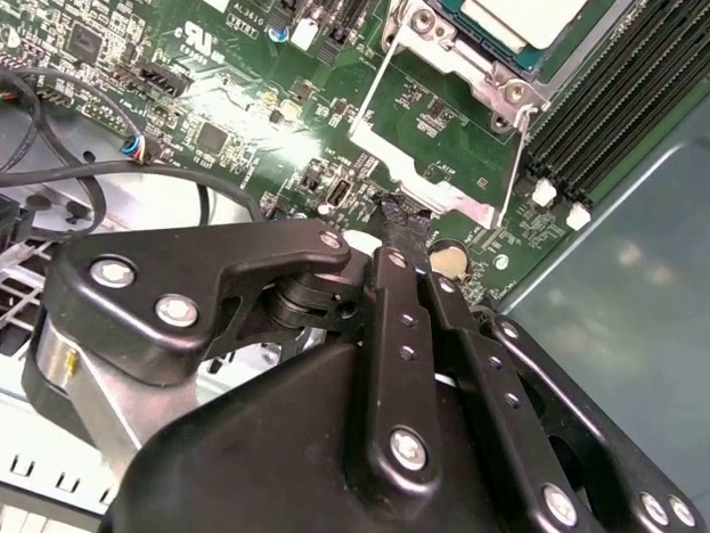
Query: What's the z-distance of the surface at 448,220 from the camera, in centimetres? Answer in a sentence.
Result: The depth of the surface at 448,220 is 21.4 cm.
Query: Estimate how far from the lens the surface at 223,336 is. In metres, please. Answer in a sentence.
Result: Along the camera's viewing axis, the surface at 223,336 is 0.097 m out.
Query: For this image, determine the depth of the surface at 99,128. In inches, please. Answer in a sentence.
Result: The z-distance from the camera to the surface at 99,128 is 8.1 in.
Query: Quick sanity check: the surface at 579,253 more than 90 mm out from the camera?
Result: yes
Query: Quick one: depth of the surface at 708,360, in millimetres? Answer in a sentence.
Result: The z-distance from the camera to the surface at 708,360 is 136 mm.
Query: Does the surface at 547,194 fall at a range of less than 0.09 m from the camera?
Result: no
